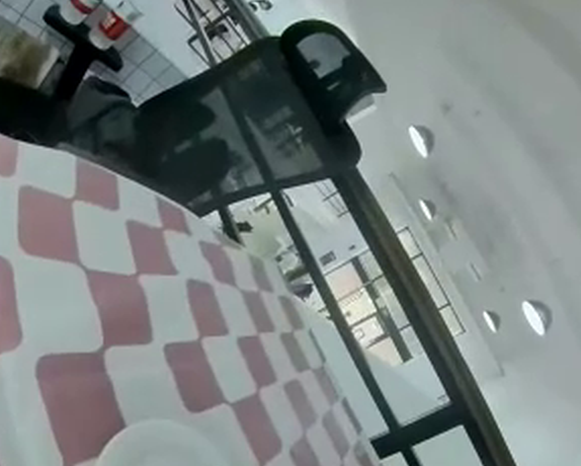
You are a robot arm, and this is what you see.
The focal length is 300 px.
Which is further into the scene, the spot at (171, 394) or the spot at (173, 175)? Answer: The spot at (173, 175).
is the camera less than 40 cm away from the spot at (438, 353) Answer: No.
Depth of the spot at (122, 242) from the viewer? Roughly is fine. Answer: Roughly 39 cm.
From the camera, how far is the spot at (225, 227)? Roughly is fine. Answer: Roughly 106 cm.
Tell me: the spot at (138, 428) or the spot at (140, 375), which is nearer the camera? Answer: The spot at (138, 428).
